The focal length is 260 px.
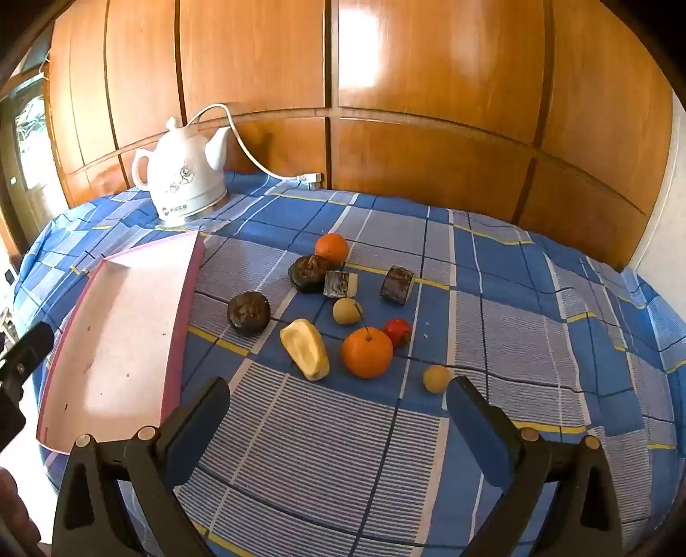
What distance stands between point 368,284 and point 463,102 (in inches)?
14.27

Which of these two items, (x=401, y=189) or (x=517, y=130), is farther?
(x=401, y=189)

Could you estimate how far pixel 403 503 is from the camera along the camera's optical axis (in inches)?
5.39

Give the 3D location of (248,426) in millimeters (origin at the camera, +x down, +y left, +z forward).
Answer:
(97, 68, 177)

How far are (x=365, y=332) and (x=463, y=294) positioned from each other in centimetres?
15.3

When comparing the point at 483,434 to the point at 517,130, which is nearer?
the point at 483,434

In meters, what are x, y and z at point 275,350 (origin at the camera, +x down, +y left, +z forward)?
(0.046, 0.056, 0.231)

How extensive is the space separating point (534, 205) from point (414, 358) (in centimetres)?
42.8

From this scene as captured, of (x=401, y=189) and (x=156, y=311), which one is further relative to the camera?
(x=401, y=189)

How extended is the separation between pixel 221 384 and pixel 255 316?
0.463 ft

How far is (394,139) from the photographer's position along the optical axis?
40.5 cm

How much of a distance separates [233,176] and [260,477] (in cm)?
60.1

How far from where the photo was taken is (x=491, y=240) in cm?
37.3

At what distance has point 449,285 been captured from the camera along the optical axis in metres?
0.295

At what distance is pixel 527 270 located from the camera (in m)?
0.321

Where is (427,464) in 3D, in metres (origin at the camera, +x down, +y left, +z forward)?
(0.121, -0.066, 0.157)

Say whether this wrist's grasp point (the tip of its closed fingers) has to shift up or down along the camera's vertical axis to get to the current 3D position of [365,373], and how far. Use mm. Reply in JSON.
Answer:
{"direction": "down", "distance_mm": 22}

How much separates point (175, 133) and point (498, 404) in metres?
0.591

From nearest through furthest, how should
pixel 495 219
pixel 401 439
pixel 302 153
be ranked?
1. pixel 401 439
2. pixel 495 219
3. pixel 302 153

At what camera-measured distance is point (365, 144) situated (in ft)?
1.403

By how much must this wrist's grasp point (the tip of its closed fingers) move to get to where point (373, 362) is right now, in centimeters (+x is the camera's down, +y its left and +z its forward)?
(1.2, -2.6, 6.8)

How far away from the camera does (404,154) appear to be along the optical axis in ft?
1.375

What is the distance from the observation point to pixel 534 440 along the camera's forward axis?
0.184 ft

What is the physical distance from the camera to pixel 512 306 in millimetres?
272

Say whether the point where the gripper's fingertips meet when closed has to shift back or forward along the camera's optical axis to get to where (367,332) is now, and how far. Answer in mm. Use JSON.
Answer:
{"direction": "forward", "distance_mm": 76}

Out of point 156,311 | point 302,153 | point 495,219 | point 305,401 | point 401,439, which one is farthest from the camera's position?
point 302,153

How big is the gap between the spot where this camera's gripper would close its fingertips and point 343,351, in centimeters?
8.1
